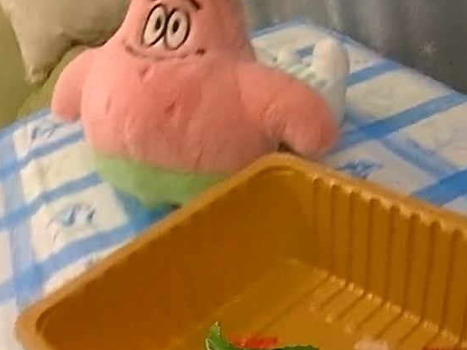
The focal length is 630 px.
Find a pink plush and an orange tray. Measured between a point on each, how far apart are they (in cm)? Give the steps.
Pink plush: at (178, 93), depth: about 43.0 cm
Orange tray: at (304, 252), depth: about 42.7 cm
Offset across the image: about 14.1 cm
Depth offset = 43.0 - 42.7 = 0.3 cm
Total distance = sqrt(offset across the image^2 + depth offset^2) = sqrt(14.1^2 + 0.3^2) = 14.1 cm
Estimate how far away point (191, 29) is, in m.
0.44
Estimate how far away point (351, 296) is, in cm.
39.4
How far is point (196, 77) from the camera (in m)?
0.43
